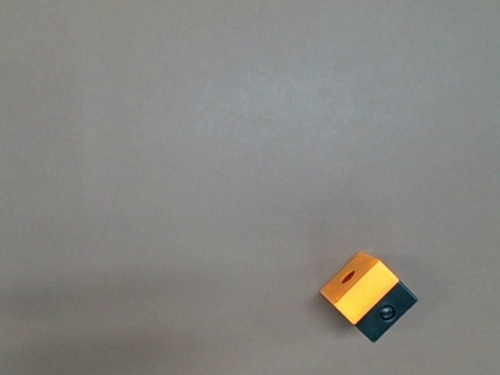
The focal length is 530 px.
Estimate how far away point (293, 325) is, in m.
0.67
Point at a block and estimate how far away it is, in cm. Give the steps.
Pixel: (367, 293)
Endpoints: (342, 268), (395, 321)
Span in pixels = sqrt((395 - 342)^2 + (321 - 268)^2) = 75 px
Real span ≈ 8.8 cm
Distance = focal length * real span / span in pixels = 530 * 8.8 / 75 = 62.2 cm
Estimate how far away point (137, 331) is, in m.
0.67
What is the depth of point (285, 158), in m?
0.64
